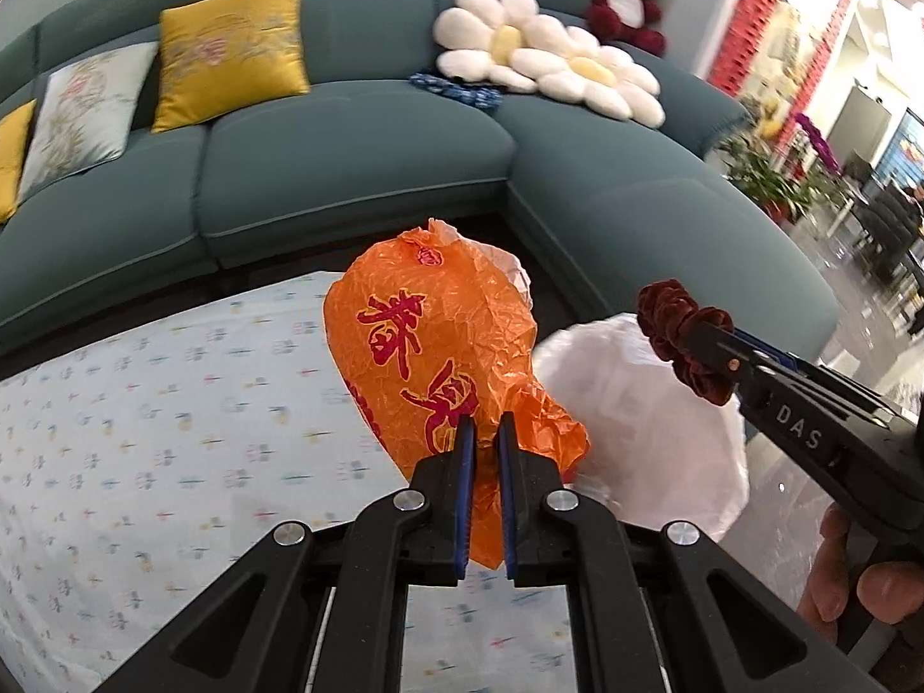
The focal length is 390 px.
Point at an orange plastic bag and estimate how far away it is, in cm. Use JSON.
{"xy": [429, 332], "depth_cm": 12.9}
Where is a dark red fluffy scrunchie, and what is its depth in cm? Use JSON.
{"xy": [666, 313], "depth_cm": 19.1}
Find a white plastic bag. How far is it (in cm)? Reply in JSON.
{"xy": [666, 456], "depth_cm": 42.3}
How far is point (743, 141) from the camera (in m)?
1.326
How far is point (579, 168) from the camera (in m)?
0.767
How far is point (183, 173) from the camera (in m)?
0.569
